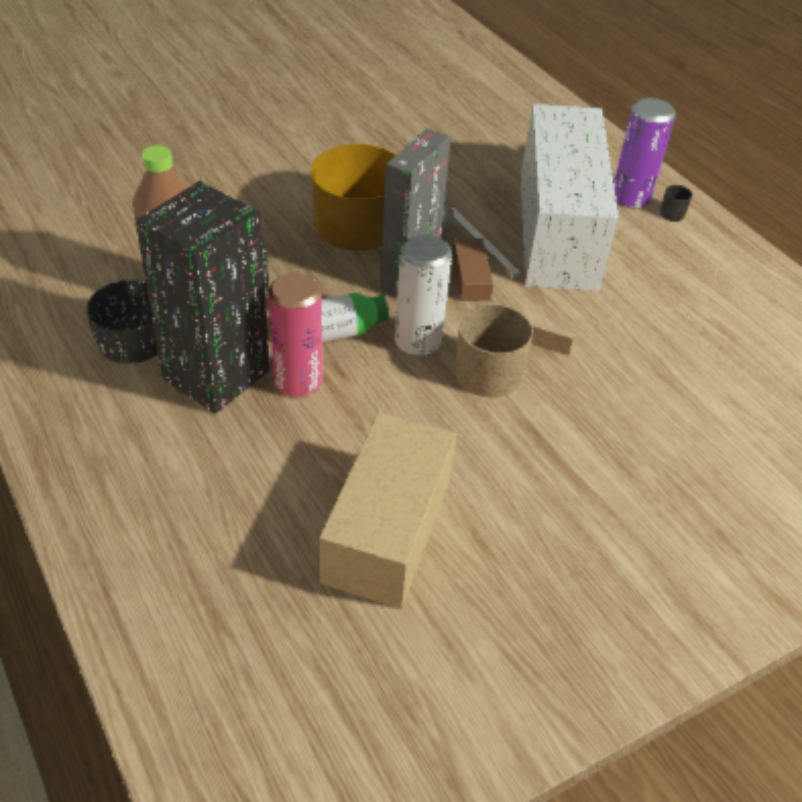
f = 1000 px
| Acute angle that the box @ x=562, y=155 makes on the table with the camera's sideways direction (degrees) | 87 |
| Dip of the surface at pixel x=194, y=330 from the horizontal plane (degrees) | 90 |
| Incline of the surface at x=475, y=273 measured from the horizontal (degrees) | 1 |
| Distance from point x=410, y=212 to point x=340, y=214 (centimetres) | 14 |
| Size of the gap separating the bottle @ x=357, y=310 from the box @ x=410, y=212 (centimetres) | 4 |
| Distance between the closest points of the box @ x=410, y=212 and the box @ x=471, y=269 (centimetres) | 2 |
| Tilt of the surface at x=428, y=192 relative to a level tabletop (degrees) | 90 |
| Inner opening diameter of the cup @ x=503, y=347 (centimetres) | 7 |
